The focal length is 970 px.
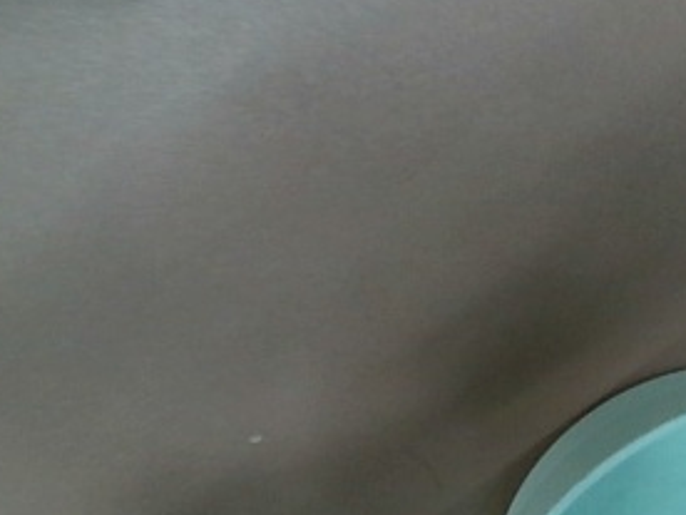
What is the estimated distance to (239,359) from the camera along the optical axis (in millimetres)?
193

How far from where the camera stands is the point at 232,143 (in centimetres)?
18.3

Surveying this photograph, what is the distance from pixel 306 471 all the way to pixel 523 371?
0.048 m

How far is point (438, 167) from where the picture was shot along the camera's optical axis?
0.183m

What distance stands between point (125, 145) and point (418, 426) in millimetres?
78

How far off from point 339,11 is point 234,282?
0.055m

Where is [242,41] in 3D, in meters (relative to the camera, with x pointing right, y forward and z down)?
(-0.018, 0.179, -0.039)

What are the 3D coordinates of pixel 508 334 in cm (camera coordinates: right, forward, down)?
(3.3, 19.1, 1.5)

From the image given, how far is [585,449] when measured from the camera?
0.583 ft

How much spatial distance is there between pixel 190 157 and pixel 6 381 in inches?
2.22

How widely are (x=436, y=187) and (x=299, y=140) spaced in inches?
1.07

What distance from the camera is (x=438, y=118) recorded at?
18.1cm

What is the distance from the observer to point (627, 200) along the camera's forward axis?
184 mm

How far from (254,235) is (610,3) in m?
0.080

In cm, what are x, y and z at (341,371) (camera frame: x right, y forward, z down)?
(0.0, 19.3, 2.3)

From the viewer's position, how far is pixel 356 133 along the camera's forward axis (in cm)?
18.2

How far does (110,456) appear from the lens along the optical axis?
0.651 ft

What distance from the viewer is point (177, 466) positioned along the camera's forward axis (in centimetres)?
19.9
